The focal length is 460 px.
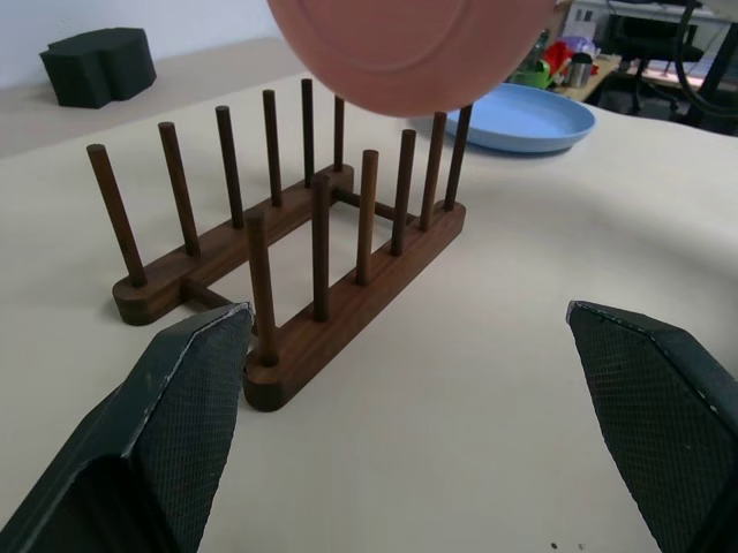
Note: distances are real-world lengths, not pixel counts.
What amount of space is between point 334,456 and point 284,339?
6.0cm

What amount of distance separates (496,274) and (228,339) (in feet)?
0.788

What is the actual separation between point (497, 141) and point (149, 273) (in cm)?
35.0

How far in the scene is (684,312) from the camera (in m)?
0.274

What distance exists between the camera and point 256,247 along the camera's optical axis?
167 millimetres

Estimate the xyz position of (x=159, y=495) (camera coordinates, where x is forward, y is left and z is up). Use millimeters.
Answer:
(61, 28, -29)

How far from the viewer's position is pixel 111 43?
52.0 centimetres

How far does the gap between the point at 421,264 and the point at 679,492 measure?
0.234m

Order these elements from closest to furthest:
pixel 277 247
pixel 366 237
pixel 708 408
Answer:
pixel 708 408 < pixel 366 237 < pixel 277 247

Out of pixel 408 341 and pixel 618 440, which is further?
pixel 408 341

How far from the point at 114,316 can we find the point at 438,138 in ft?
0.693

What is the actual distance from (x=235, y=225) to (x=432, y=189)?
0.423ft

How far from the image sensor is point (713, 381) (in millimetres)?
65

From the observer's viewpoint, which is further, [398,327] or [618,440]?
[398,327]

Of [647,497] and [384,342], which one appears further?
[384,342]

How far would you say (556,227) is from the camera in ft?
1.150

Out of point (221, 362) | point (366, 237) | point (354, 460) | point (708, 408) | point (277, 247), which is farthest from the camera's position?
point (277, 247)

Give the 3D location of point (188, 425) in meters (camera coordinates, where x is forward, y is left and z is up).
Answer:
(0.070, 0.027, -0.022)

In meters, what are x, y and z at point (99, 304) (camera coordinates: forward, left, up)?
(0.255, 0.151, -0.014)

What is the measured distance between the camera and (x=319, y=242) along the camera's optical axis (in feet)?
0.671

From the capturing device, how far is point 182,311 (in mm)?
255

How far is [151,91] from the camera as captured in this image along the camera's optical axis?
0.569 meters

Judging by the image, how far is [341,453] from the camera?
18.9cm
